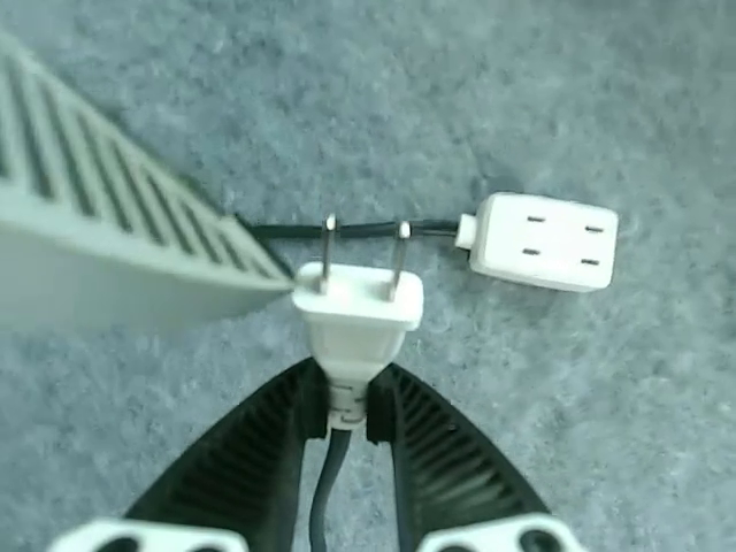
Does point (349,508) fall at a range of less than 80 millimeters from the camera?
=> No.
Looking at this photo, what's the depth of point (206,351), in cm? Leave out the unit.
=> 18
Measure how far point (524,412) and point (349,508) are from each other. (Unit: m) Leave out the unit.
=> 0.07
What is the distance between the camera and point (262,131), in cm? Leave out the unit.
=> 19
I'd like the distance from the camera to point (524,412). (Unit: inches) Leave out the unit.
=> 8
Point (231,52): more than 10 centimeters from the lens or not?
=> Yes.
